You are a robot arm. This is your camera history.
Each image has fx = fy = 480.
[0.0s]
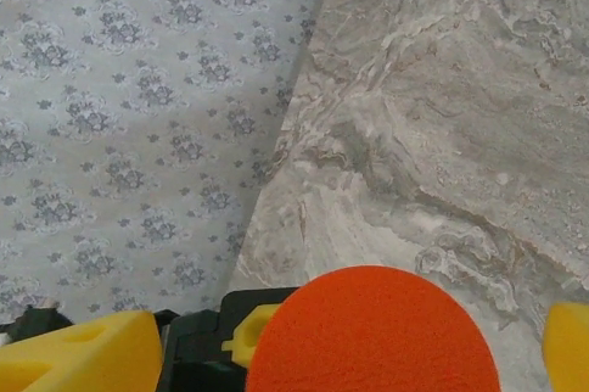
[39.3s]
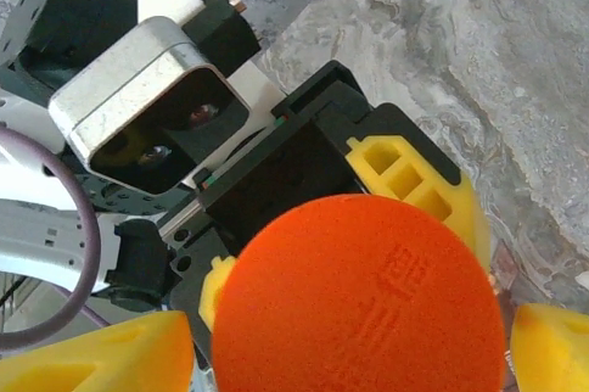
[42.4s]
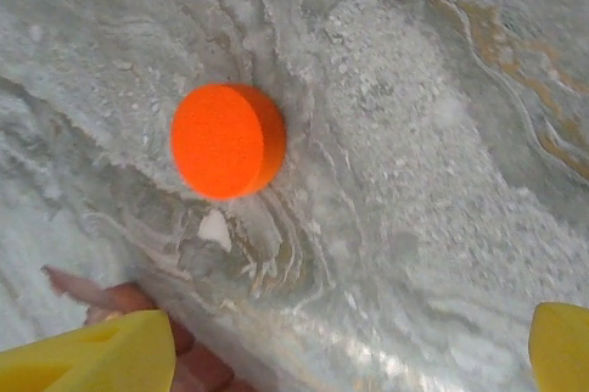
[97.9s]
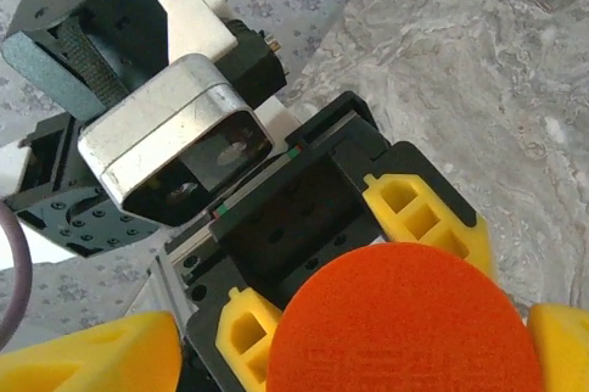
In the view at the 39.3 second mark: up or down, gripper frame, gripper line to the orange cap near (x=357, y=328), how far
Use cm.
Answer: up by 1.4
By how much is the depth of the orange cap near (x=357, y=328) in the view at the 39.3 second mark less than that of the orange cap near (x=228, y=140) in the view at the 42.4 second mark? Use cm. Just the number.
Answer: 12.6
